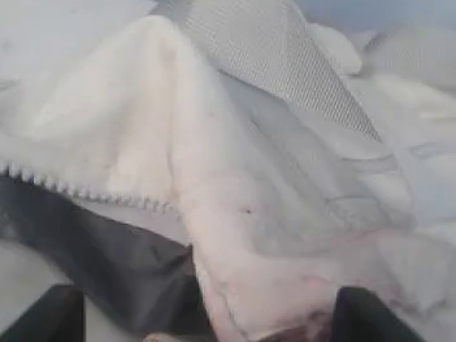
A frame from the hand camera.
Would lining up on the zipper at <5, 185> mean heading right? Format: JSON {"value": false}
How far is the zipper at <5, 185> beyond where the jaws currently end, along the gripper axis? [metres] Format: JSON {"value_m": 0.062}
